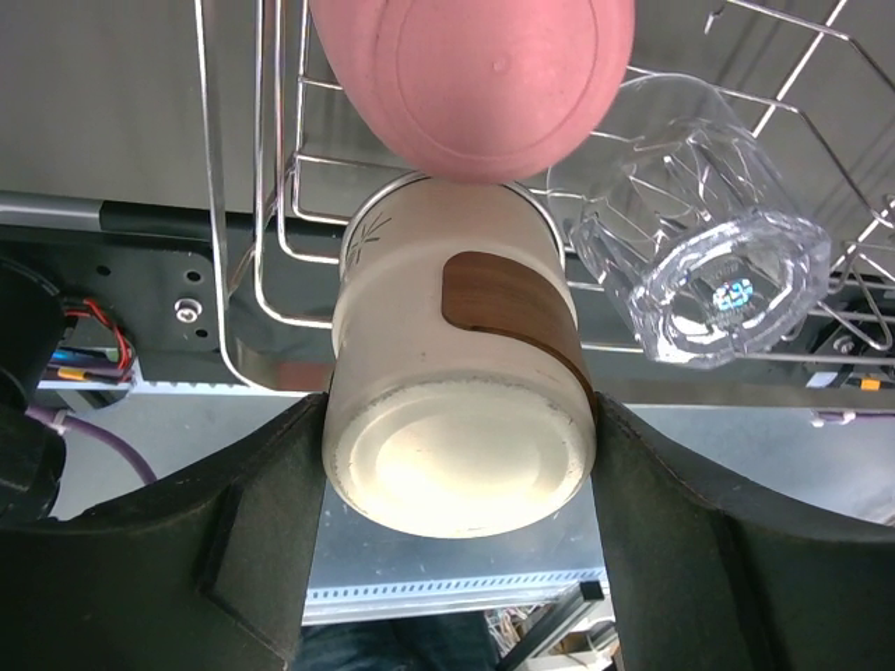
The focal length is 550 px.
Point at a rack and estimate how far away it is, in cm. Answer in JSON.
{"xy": [294, 201], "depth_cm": 25.1}
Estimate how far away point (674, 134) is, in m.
0.19
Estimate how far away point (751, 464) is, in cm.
53.9
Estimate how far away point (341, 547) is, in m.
0.53
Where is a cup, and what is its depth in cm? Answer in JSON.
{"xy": [673, 206], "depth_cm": 17.6}
